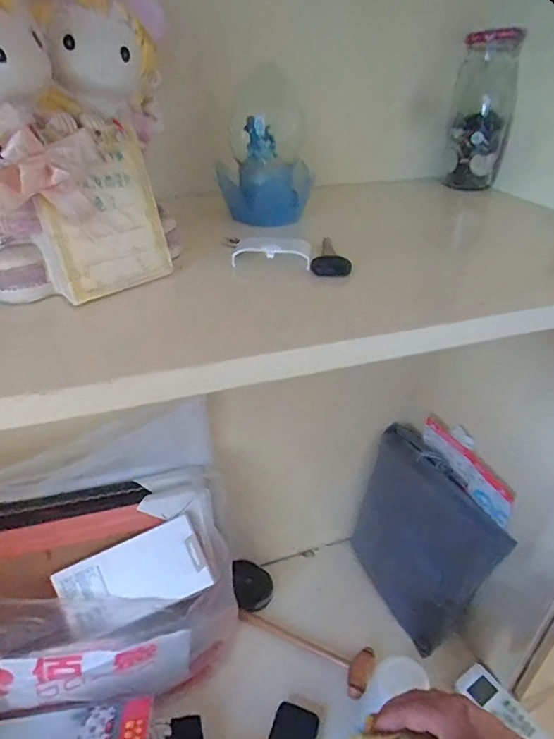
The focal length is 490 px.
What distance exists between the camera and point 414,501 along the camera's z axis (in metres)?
0.71

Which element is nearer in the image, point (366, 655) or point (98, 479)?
point (98, 479)

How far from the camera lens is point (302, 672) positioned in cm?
70.5

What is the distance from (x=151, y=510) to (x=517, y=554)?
45.3cm

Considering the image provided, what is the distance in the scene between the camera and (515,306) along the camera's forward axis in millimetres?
537

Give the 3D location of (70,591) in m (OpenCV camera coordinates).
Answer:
(-0.249, 0.268, 0.596)

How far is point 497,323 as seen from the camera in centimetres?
29.1

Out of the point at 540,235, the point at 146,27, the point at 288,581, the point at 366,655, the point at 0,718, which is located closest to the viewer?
the point at 146,27

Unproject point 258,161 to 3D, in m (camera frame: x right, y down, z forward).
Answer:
(-0.015, -0.171, 0.406)

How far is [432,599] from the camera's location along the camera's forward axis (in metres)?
0.72

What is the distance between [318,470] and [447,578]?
0.762 feet

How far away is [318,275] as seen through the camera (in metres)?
0.33

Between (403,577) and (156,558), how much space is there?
37.5cm

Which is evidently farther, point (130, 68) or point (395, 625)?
point (395, 625)

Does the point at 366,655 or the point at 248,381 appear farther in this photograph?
the point at 366,655

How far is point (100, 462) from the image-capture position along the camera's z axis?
1.987ft

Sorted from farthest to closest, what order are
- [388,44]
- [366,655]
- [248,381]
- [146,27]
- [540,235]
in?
[366,655] → [388,44] → [540,235] → [146,27] → [248,381]

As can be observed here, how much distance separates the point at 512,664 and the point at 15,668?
0.62 metres

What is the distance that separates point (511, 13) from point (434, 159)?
5.36 inches

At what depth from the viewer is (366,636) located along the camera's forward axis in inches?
29.75

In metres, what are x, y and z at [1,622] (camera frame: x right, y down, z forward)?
(-0.313, 0.286, 0.560)

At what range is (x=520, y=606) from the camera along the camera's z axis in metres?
0.61

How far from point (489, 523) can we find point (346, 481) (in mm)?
206
